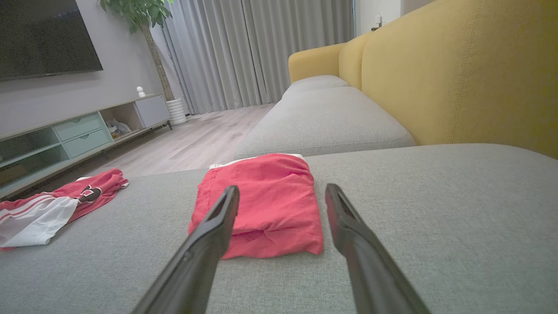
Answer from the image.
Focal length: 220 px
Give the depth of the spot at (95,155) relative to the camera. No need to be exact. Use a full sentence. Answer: Relative to the camera, the spot at (95,155) sits at a depth of 230 centimeters.
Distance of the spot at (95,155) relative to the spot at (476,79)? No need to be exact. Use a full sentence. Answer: The 3D distance between the spot at (476,79) and the spot at (95,155) comes to 307 centimeters.
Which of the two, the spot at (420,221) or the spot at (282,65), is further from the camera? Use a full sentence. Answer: Between the spot at (420,221) and the spot at (282,65), the greater distance from the camera belongs to the spot at (282,65).
